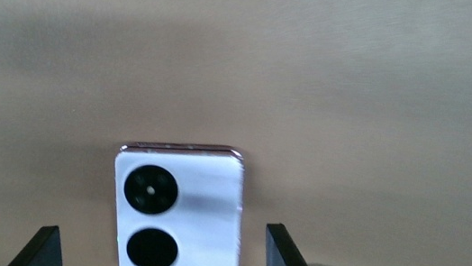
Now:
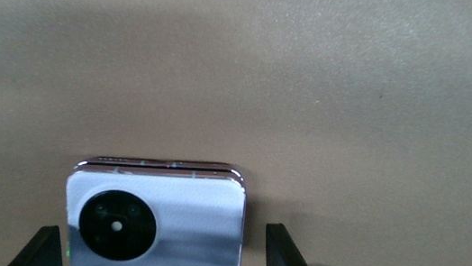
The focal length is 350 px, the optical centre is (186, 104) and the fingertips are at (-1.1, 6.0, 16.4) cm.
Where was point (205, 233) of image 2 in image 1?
[214, 197]
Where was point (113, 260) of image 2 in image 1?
[148, 215]
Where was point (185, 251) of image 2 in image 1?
[199, 209]
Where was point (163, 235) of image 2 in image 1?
[184, 197]
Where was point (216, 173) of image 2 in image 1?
[221, 152]
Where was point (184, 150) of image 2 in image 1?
[197, 135]
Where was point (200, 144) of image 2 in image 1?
[209, 131]
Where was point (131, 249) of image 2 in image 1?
[160, 207]
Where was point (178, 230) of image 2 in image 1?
[194, 194]
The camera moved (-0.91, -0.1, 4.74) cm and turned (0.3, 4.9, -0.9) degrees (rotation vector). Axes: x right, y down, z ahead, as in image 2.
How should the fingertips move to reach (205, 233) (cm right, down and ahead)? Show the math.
In image 1: (214, 197)
Lens distortion: small
Corrected for the turn = (214, 197) rotated by (-0.3, -4.9, 0.9) degrees = (183, 199)
Shift in y = 199 - 233 = -34 px
Pixels from centre = 199 - 104 = 95 px
Depth = (focal length × move down - pixels from centre × move ahead) / shift = (350 × (-0.1) - 95 × 4.74) / (-34) = (-35 - 450.3) / (-34) = -485.3 / (-34) = 14.3 cm
Right of the camera = (x - centre x) × depth / focal length = (205 - 186) × 14.3 / 350 = 0.8 cm
Down from the camera = (y - centre y) × depth / focal length = (233 - 104) × 14.3 / 350 = 5.3 cm
From the fingertips = (right, down, depth) - fingertips = (0.8, 5.3, 14.3) - (-1.1, 6.0, 16.4) = (1.9, -0.7, -2.1) cm
Is that point where the fingertips would close? yes
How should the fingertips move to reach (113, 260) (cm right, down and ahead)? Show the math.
In image 1: (148, 215)
Lens distortion: small
Corrected for the turn = (148, 215) rotated by (-0.3, -4.9, 0.9) degrees = (115, 218)
Shift in y = 218 - 260 = -42 px
Pixels from centre = 218 - 104 = 114 px
Depth = (focal length × move down - pixels from centre × move ahead) / shift = (350 × (-0.1) - 114 × 4.74) / (-42) = (-35 - 540.36) / (-42) = -575.36 / (-42) = 13.7 cm
Right of the camera = (x - centre x) × depth / focal length = (113 - 186) × 13.7 / 350 = -2.9 cm
Down from the camera = (y - centre y) × depth / focal length = (260 - 104) × 13.7 / 350 = 6.1 cm
From the fingertips = (right, down, depth) - fingertips = (-2.9, 6.1, 13.7) - (-1.1, 6.0, 16.4) = (-1.8, 0.1, -2.7) cm
Is that point where the fingertips would close? maybe
